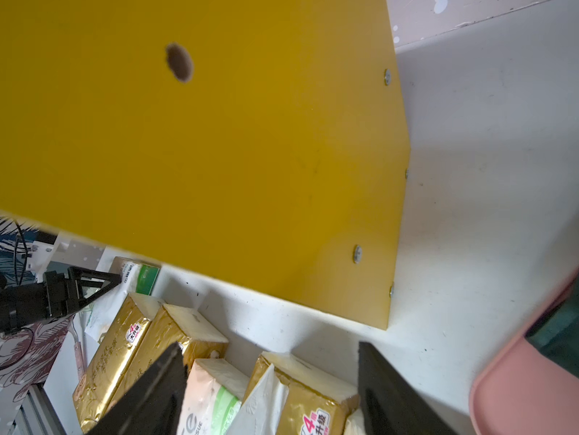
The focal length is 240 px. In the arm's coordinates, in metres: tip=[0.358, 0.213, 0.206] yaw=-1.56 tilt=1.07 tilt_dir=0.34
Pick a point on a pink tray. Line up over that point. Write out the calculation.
Pink tray: at (525, 396)
Where the gripper would land: (368, 360)
Error right in the picture ≈ 0.106 m
Error up in the picture ≈ -0.022 m
Picture right, in the arm's axes = (cos(yaw), sin(yaw)) = (cos(-1.56), sin(-1.56)) = (0.011, -1.000)
Picture up, in the arm's axes = (-sin(yaw), cos(yaw)) = (1.000, 0.011)
Move = error right × picture right + error up × picture up = 0.106 × (0.011, -1.000) + (-0.022) × (1.000, 0.011) = (-0.021, -0.106) m
Target = tip + move = (0.358, 0.213) + (-0.021, -0.106) = (0.337, 0.107) m
Distance to move = √((-0.021)² + (-0.106)²) = 0.108 m
Lined up before moving (within 0.02 m)? 0.108 ≥ 0.02, so no
